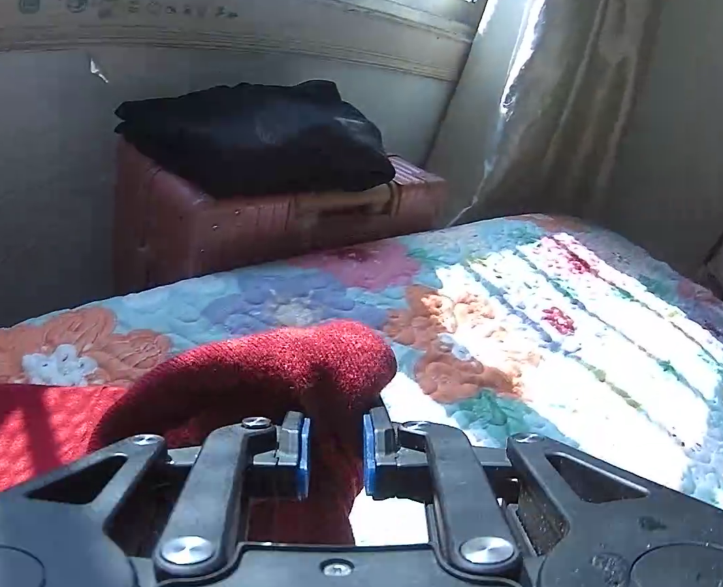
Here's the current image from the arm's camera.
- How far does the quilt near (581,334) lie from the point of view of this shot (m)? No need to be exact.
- 0.57 meters
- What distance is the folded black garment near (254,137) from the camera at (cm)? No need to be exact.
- 51 centimeters
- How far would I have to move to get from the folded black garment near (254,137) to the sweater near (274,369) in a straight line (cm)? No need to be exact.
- 43 centimeters
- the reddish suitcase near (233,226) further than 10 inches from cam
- Yes
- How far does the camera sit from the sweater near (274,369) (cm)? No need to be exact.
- 13 centimeters
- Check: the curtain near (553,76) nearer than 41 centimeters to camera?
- No
